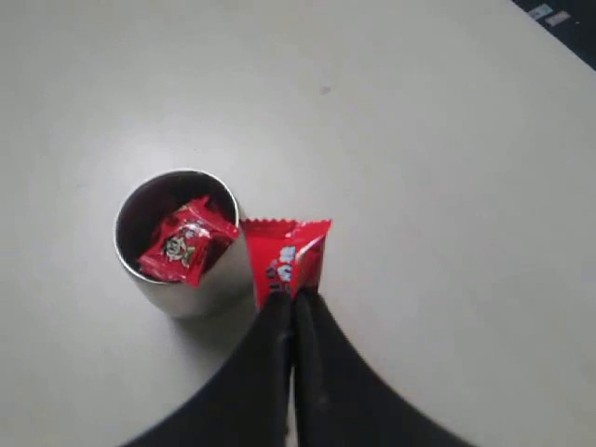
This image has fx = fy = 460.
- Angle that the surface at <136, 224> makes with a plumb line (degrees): 14
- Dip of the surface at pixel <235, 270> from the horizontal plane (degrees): 88
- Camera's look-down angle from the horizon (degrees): 63
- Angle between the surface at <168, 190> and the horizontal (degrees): 71
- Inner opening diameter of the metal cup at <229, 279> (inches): 2.5
